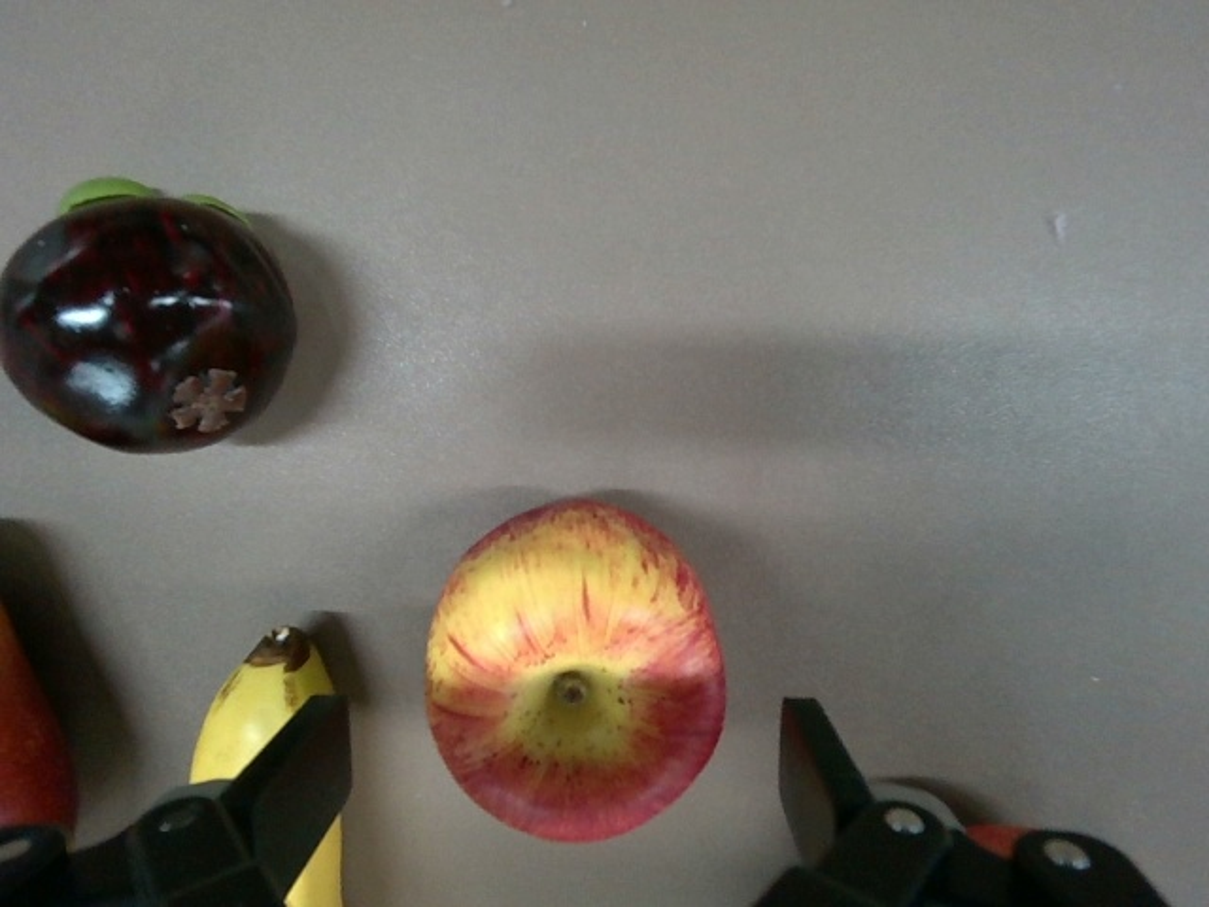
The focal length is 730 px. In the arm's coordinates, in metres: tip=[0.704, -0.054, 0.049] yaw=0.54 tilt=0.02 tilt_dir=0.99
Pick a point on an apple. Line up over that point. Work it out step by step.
Apple: pixel (573, 696)
Going straight down, the gripper lands at: (564, 738)
Error right in the picture ≈ 0.003 m
Error up in the picture ≈ 0.013 m
Picture right, in the arm's axes = (cos(yaw), sin(yaw)) = (cos(0.54), sin(0.54)) = (0.858, 0.514)
Picture up, in the arm's axes = (-sin(yaw), cos(yaw)) = (-0.514, 0.858)
Move = error right * picture right + error up * picture up = 0.003 * (0.858, 0.514) + 0.013 * (-0.514, 0.858) = (-0.004, 0.013) m
Goal = tip + move = (0.704, -0.054) + (-0.004, 0.013) = (0.700, -0.041) m
Length of the move = sqrt((-0.004)^2 + 0.013^2) = 0.014 m
Already lined up (within 0.02 m)? 0.014 < 0.02, so yes
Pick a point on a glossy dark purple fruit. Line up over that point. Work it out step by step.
Glossy dark purple fruit: pixel (142, 322)
Going straight down, the gripper lands at: (564, 738)
Error right in the picture ≈ -0.086 m
Error up in the picture ≈ 0.094 m
Picture right, in the arm's axes = (cos(yaw), sin(yaw)) = (cos(0.54), sin(0.54)) = (0.858, 0.514)
Picture up, in the arm's axes = (-sin(yaw), cos(yaw)) = (-0.514, 0.858)
Move = error right * picture right + error up * picture up = -0.086 * (0.858, 0.514) + 0.094 * (-0.514, 0.858) = (-0.122, 0.036) m
Goal = tip + move = (0.704, -0.054) + (-0.122, 0.036) = (0.582, -0.018) m
Length of the move = sqrt((-0.122)^2 + 0.036^2) = 0.127 m
Already lined up (within 0.02 m)? 0.127 >= 0.02, so no
